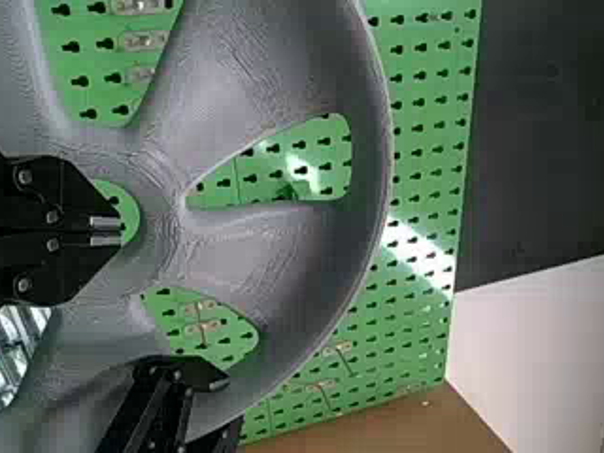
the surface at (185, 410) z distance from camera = 20.5cm
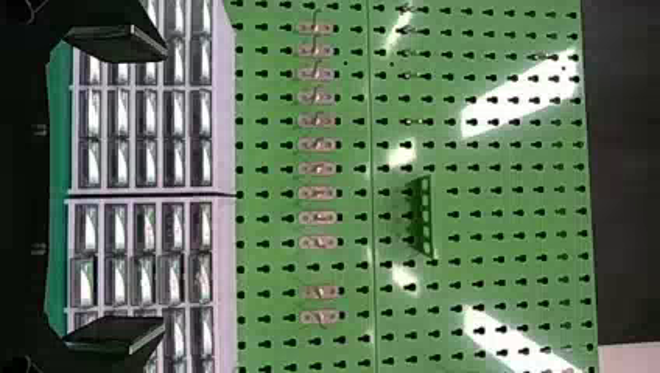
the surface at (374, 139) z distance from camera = 70.3cm
